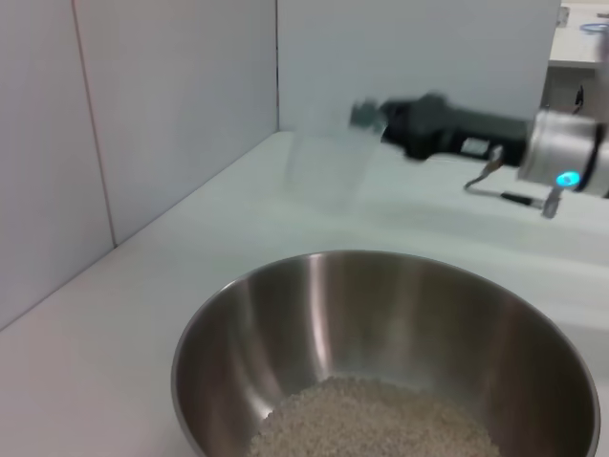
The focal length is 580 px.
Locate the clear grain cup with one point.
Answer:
(329,166)

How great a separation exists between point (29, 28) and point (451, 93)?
0.566m

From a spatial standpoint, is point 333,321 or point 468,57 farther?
point 468,57

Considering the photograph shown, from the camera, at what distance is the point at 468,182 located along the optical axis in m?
0.734

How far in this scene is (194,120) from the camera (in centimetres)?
68.3

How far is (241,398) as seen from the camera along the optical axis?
0.373 meters

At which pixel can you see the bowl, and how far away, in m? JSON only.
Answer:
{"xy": [314, 305], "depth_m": 0.415}

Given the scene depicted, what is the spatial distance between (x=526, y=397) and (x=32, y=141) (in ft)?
1.334

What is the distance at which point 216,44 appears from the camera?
0.696m

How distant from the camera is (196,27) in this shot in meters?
0.651

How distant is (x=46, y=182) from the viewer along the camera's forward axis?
49.2 centimetres

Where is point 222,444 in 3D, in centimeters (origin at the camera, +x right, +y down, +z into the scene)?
(-4.7, 12.5, 33.8)

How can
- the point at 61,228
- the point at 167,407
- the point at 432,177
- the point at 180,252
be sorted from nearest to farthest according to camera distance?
the point at 167,407 → the point at 61,228 → the point at 180,252 → the point at 432,177

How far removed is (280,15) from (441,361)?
1.970 feet

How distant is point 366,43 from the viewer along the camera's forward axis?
2.704 ft

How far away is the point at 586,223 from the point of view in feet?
2.093

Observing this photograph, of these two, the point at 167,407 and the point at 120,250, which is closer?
the point at 167,407

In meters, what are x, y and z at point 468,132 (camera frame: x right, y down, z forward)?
(0.130, -0.076, 0.466)

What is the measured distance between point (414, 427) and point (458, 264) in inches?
8.63
